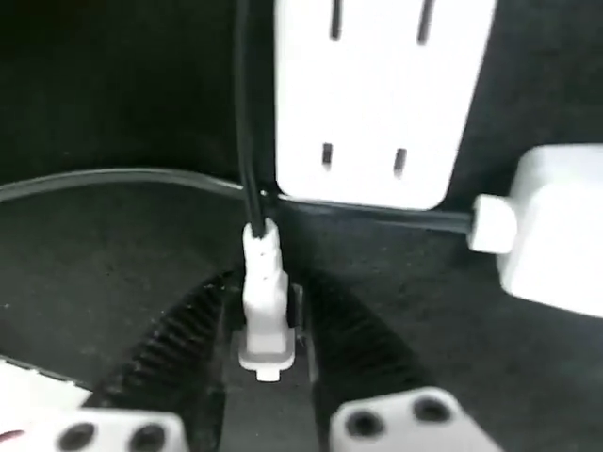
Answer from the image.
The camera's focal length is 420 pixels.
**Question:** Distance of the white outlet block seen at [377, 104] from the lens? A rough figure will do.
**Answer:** I'd say 8 cm.

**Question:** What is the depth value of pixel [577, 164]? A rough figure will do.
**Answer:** I'd say 8 cm.

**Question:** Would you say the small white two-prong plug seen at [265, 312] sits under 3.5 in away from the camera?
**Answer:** no

